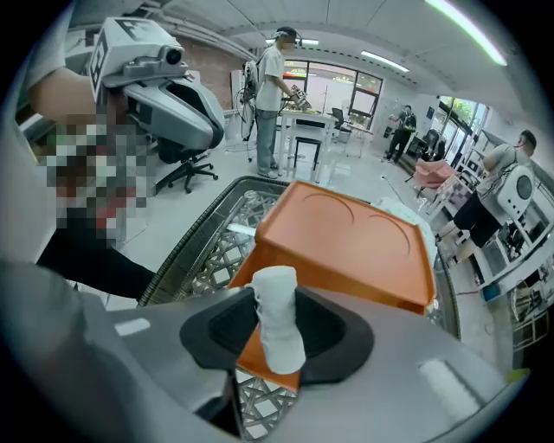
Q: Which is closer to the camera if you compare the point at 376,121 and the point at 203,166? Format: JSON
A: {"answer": "point at 203,166"}
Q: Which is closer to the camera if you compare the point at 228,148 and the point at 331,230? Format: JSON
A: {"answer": "point at 331,230"}
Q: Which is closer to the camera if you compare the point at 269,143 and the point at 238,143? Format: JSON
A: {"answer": "point at 269,143"}
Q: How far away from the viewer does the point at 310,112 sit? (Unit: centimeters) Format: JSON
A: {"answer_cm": 110}
